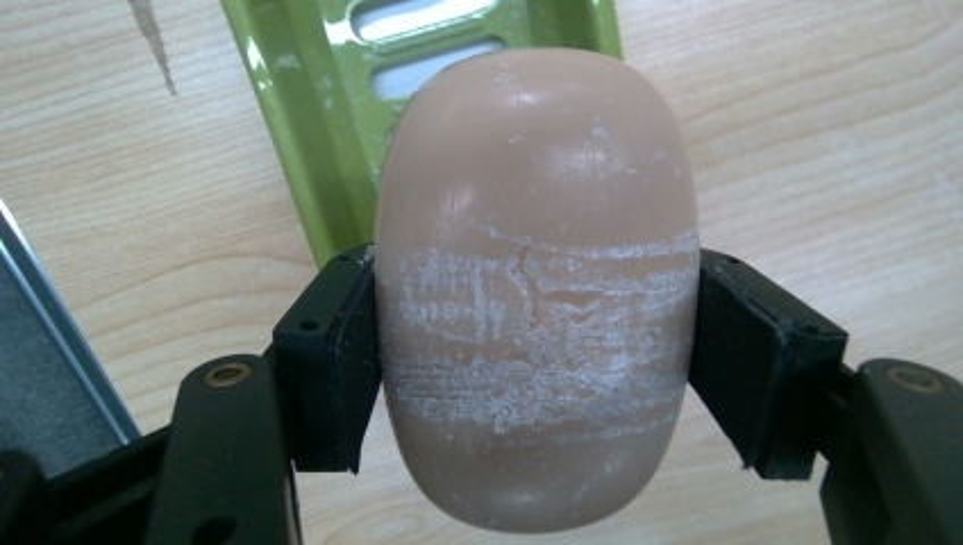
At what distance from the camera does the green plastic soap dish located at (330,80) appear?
14.5 centimeters

